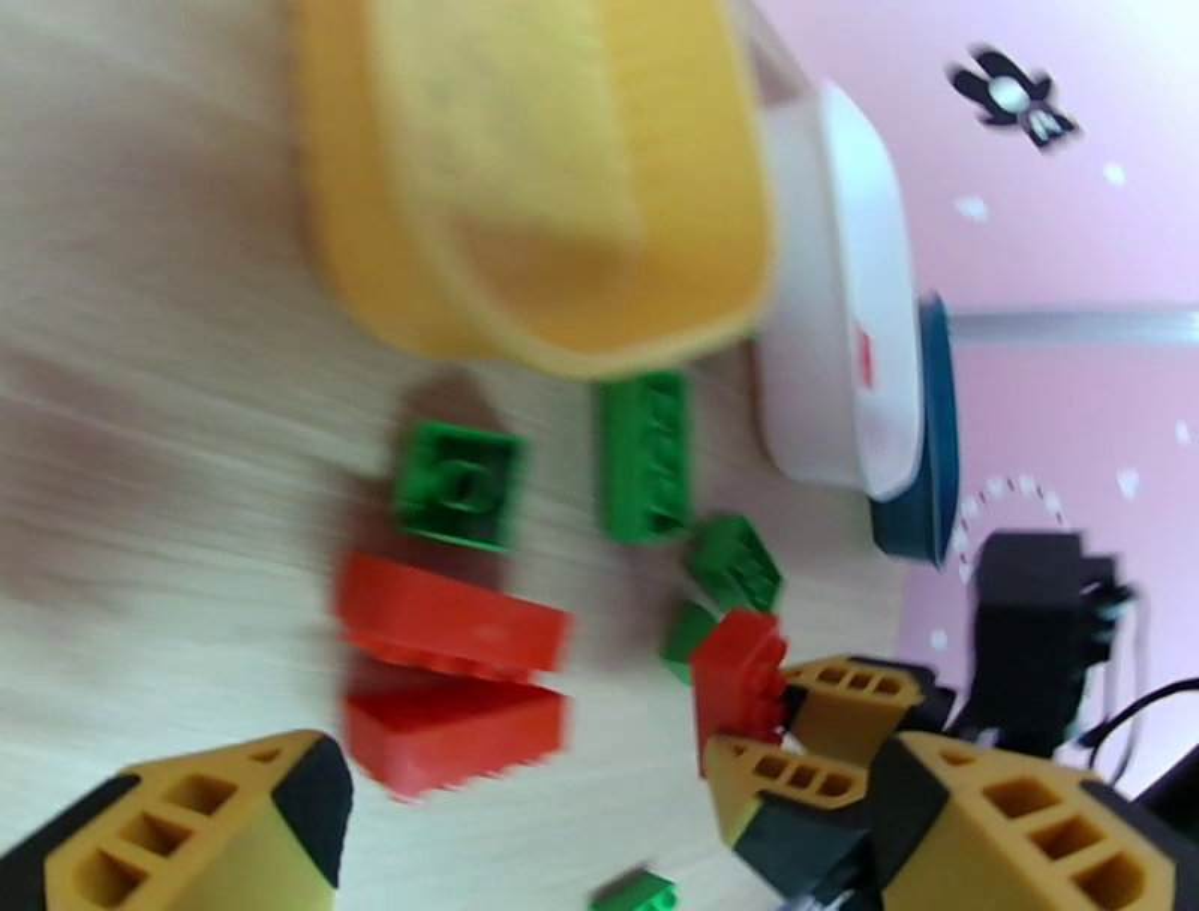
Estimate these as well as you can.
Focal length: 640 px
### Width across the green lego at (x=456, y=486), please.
0.032 m

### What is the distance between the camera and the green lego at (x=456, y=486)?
0.172 m

